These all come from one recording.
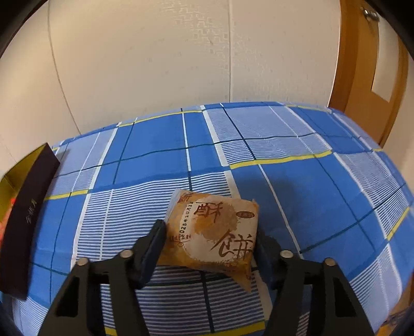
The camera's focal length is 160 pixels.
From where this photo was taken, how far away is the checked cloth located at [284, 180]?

15.7 cm

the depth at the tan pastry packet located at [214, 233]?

9.7 cm

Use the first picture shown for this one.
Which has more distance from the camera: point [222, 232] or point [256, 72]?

point [256, 72]

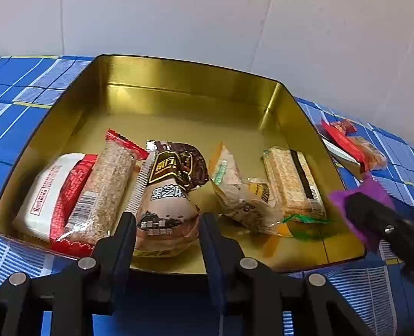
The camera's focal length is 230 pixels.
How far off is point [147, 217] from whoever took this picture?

15.6 cm

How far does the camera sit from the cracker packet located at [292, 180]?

23.0 cm

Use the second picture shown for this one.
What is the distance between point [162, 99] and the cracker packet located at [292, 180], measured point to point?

20.2 cm

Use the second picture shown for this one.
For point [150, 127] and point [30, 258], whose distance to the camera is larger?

point [150, 127]

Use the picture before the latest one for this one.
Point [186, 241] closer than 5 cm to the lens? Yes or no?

no

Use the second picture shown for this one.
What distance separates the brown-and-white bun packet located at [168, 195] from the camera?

16.2 cm

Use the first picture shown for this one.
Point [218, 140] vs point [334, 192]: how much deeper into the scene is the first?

7.0 cm

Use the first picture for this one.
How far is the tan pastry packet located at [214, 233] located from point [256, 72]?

36.1 cm

